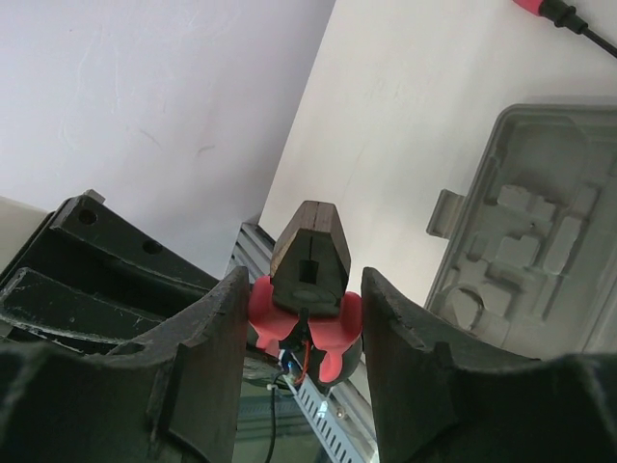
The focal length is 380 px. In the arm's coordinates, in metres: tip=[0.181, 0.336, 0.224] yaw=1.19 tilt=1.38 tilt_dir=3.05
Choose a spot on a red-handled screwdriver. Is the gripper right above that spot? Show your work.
Red-handled screwdriver: pixel (573, 19)
Spot straight below the gripper: (555, 310)
Gap right in the image ≈ 0.057 m
Gap up in the image ≈ 0.215 m
Image right, in the arm's axes = (cos(yaw), sin(yaw)) = (cos(1.19), sin(1.19)) = (0.372, 0.928)
Image up, in the arm's axes = (-sin(yaw), cos(yaw)) = (-0.928, 0.372)
Move = gap right × image right + gap up × image up = 0.057 × (0.372, 0.928) + 0.215 × (-0.928, 0.372) = (-0.178, 0.133) m
Goal = tip + move = (0.181, 0.336) + (-0.178, 0.133) = (0.003, 0.469) m
Distance to move = √((-0.178)² + 0.133²) = 0.222 m
Lined up (within 0.02 m)? 0.222 ≥ 0.02, so no
